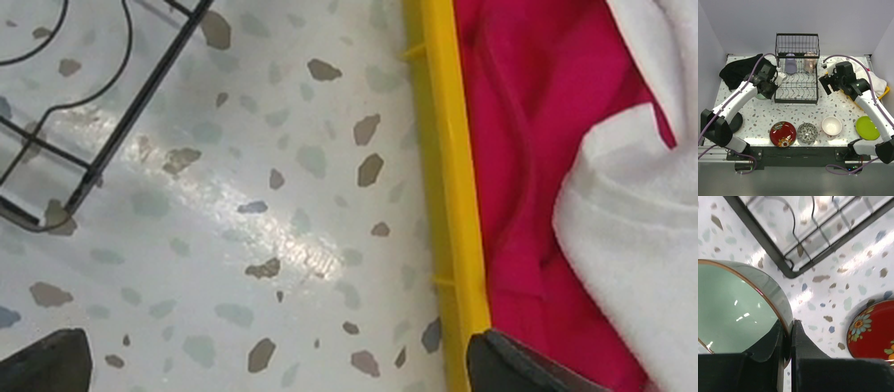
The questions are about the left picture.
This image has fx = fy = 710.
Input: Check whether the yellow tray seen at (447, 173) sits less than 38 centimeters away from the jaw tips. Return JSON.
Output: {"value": true}
